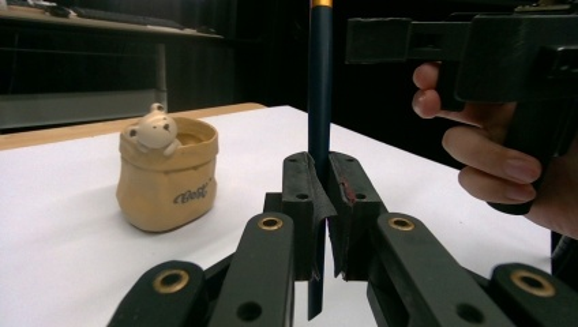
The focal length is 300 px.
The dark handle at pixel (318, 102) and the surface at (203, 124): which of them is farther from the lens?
surface at (203, 124)

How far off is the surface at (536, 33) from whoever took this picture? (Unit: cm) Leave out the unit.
8.1

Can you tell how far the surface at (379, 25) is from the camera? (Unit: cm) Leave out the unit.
16.8

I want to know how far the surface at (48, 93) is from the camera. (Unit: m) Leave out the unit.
1.376

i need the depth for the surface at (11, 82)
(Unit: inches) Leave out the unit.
49.9

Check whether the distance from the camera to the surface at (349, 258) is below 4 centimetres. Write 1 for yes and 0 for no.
0

